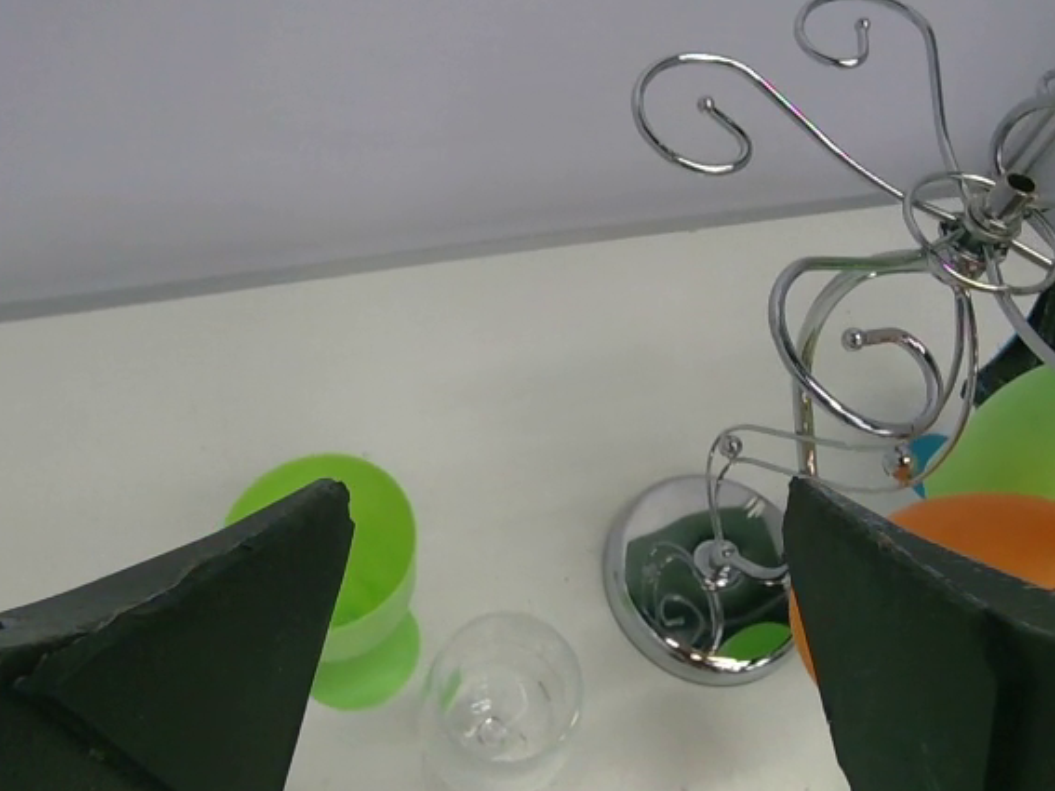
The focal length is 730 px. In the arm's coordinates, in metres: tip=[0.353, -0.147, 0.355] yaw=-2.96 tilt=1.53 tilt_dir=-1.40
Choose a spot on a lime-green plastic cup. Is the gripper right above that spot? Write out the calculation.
Lime-green plastic cup: pixel (374, 622)
Where the gripper would land: (501, 707)
Error right in the picture ≈ -0.056 m
Error up in the picture ≈ 0.039 m
Picture right, in the arm's axes = (cos(yaw), sin(yaw)) = (cos(-2.96), sin(-2.96)) = (-0.984, -0.181)
Picture up, in the arm's axes = (-sin(yaw), cos(yaw)) = (0.181, -0.984)
Move = error right * picture right + error up * picture up = -0.056 * (-0.984, -0.181) + 0.039 * (0.181, -0.984) = (0.062, -0.028) m
New position = tip + move = (0.353, -0.147) + (0.062, -0.028) = (0.415, -0.175) m
Length of the move = sqrt(0.062^2 + (-0.028)^2) = 0.068 m
Lined up (within 0.02 m)? 0.068 >= 0.02, so no
